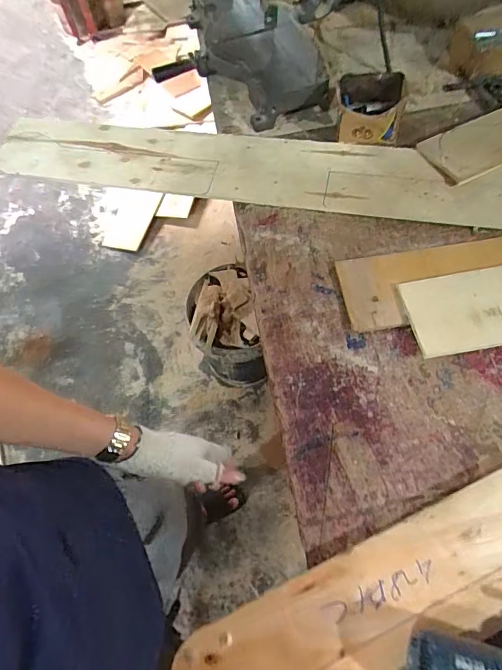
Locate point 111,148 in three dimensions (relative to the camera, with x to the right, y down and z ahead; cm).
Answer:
(-27.6, -36.9, 85.5)

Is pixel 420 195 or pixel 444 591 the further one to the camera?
pixel 420 195

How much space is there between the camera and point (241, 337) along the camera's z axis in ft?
3.635

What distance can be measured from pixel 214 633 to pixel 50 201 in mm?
1729

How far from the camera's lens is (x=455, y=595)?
1.564ft

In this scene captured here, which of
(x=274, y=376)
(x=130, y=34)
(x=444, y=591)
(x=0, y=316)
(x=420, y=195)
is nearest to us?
(x=444, y=591)

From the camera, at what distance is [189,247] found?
158.8 centimetres

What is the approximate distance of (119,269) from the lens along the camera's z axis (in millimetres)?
1599

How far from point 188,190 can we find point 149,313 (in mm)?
790

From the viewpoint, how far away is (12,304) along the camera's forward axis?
1.554 metres

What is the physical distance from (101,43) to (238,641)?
2477 millimetres

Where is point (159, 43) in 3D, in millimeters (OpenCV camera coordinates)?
(-409, -1299, 1921)

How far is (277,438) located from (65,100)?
188.5 centimetres

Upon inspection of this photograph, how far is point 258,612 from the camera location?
0.484 meters

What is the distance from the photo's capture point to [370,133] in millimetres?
748

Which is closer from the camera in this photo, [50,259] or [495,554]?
[495,554]

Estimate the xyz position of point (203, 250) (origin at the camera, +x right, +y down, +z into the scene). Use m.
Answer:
(-0.172, -0.306, 1.557)

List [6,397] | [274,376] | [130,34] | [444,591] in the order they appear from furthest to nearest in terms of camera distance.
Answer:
1. [130,34]
2. [274,376]
3. [444,591]
4. [6,397]

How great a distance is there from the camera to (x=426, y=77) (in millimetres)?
842

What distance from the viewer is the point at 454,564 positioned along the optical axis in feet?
1.609

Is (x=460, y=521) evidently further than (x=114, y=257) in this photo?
No

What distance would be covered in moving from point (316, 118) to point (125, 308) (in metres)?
0.959

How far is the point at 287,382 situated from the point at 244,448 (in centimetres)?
73.1
